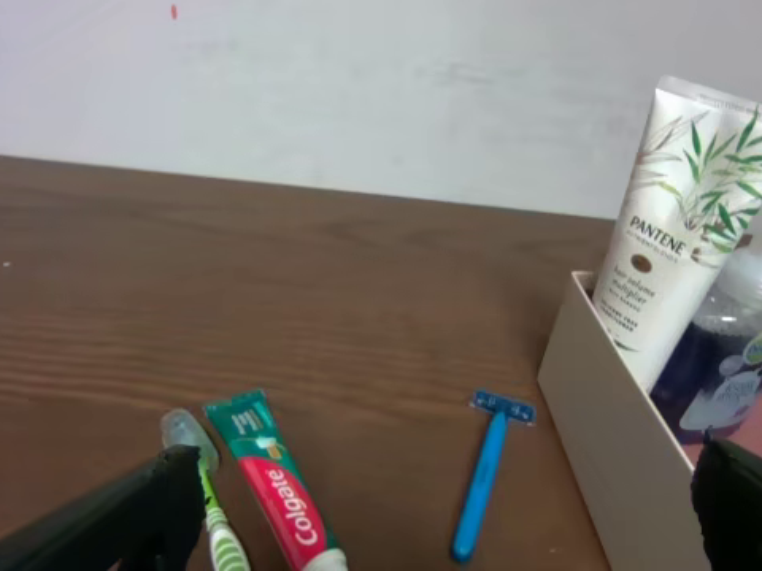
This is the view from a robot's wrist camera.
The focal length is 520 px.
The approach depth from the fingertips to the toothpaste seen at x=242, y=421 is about 6.0 inches.
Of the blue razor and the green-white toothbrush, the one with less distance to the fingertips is the green-white toothbrush.
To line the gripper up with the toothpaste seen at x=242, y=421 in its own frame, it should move 4.3 inches left and 4.7 inches down.
